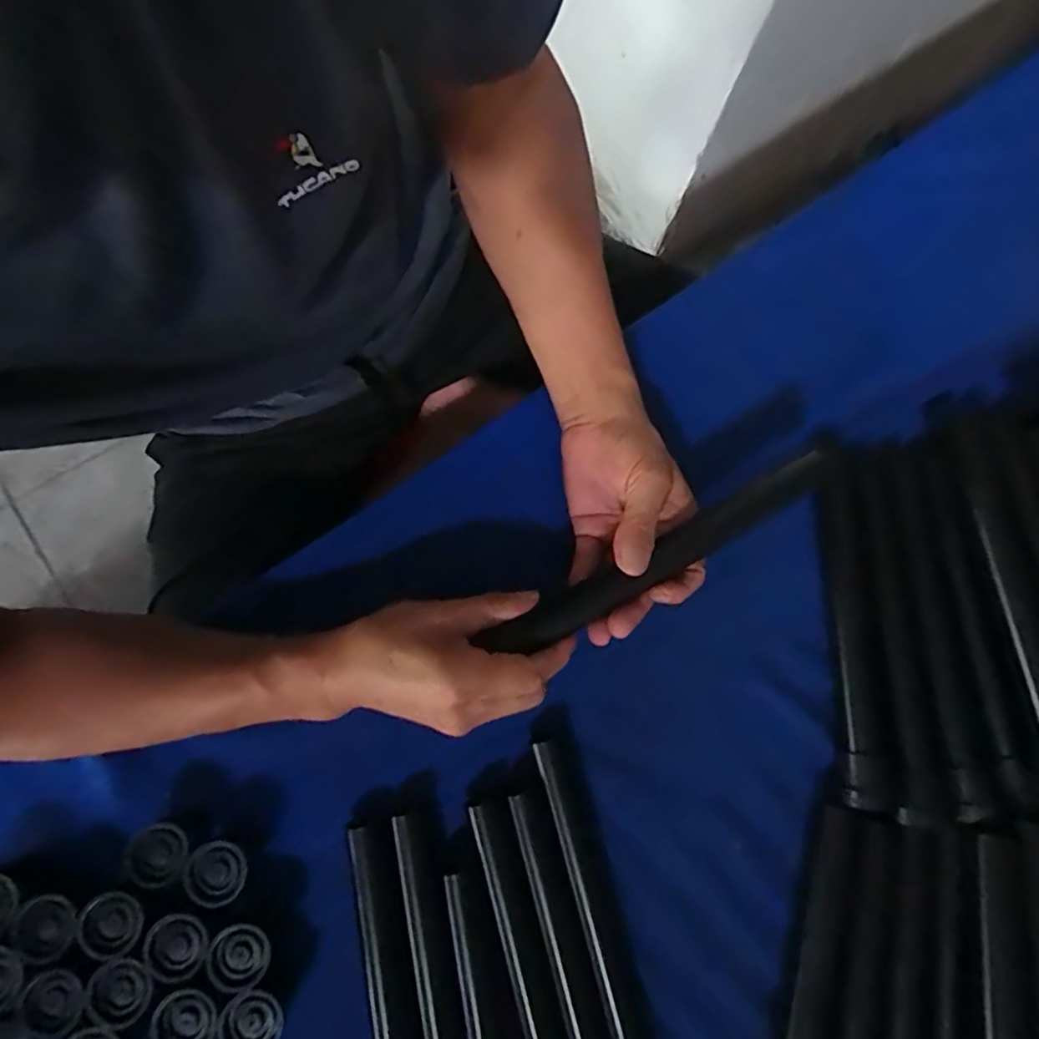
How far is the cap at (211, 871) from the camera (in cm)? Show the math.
Edge pixels: (214, 841), (214, 909)
True span ≈ 4.0 cm
Span in pixels = 909 − 841 = 68 px
Focal length ≈ 570 px
Depth = focal length × true span / span in pixels = 570 × 4.0 / 68 = 33.5 cm
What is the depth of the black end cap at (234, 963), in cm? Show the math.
Edge pixels: (237, 924), (237, 993)
True span ≈ 3.9 cm
Span in pixels = 993 − 924 = 69 px
Depth = focal length × true span / span in pixels = 570 × 3.9 / 69 = 32.2 cm
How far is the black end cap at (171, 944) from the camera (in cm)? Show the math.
Edge pixels: (176, 913), (176, 983)
True span ≈ 4.0 cm
Span in pixels = 983 − 913 = 70 px
Depth = focal length × true span / span in pixels = 570 × 4.0 / 70 = 32.6 cm
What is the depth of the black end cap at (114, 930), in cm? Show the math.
Edge pixels: (109, 891), (108, 959)
True span ≈ 3.8 cm
Span in pixels = √((109 − 108)² + (959 − 891)²) = 68 px
Depth = focal length × true span / span in pixels = 570 × 3.8 / 68 = 31.9 cm
